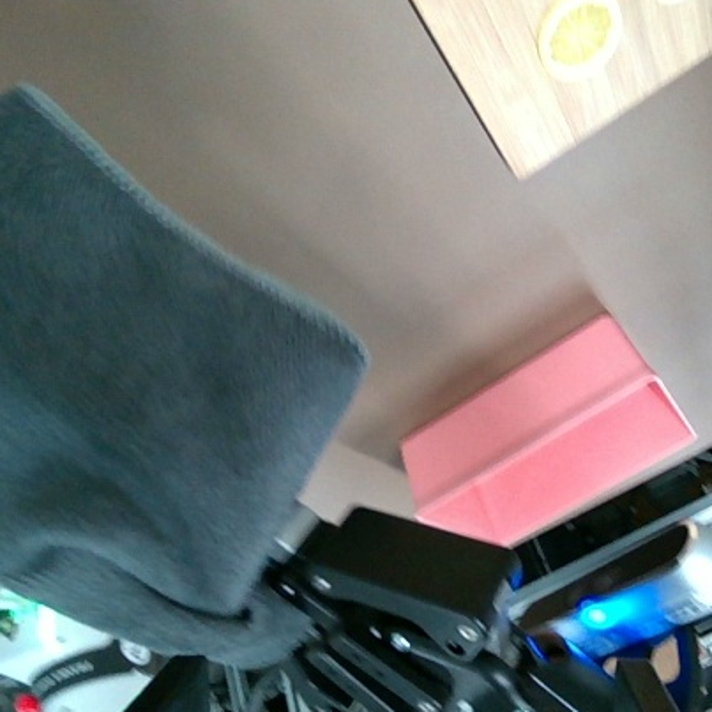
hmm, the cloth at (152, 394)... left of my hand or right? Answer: left
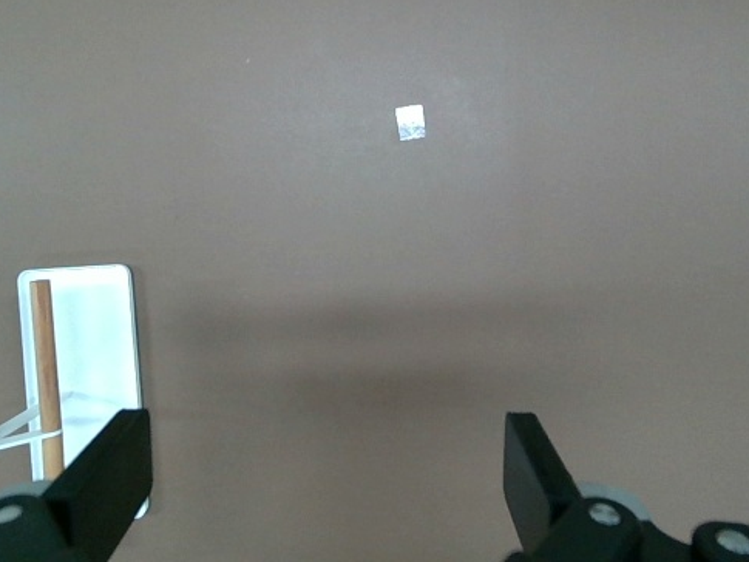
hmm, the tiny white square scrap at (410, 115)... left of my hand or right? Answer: right
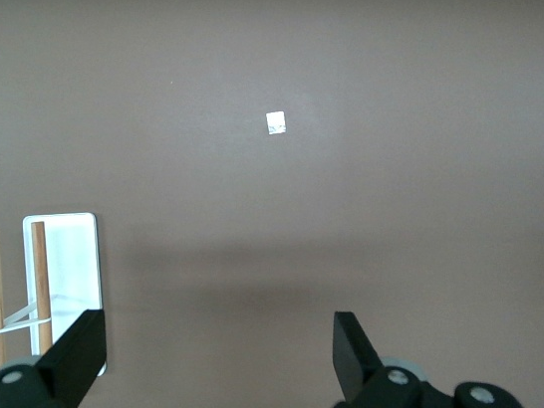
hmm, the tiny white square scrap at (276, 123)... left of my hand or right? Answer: right
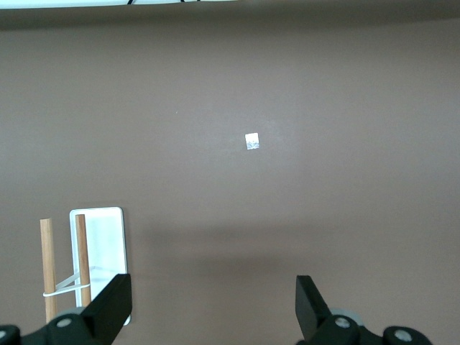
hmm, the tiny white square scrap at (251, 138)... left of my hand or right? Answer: right
